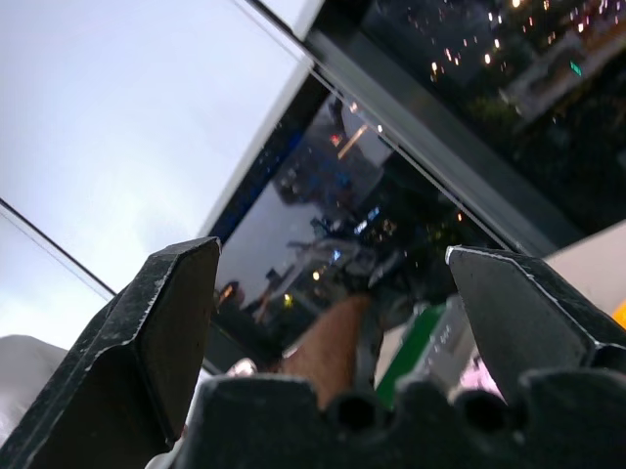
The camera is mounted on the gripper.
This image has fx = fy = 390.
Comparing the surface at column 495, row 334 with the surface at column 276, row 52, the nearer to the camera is the surface at column 495, row 334.
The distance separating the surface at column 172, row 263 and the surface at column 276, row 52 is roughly ninety-five centimetres.
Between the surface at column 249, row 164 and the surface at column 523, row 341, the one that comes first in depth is the surface at column 523, row 341.
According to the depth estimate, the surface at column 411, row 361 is fifty-eight centimetres from the camera.
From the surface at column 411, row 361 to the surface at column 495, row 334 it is fifty-four centimetres.
